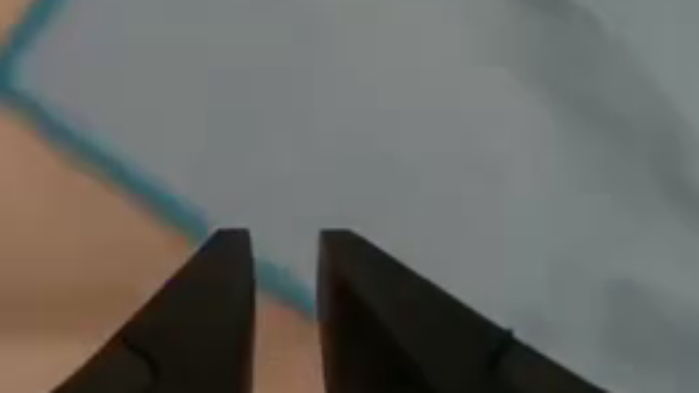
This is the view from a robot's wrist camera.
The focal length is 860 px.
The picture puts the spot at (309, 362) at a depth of 245mm.
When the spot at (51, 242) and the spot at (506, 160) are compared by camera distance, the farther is the spot at (506, 160).
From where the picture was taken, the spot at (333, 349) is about 97mm away.
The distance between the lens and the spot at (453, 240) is 256mm.
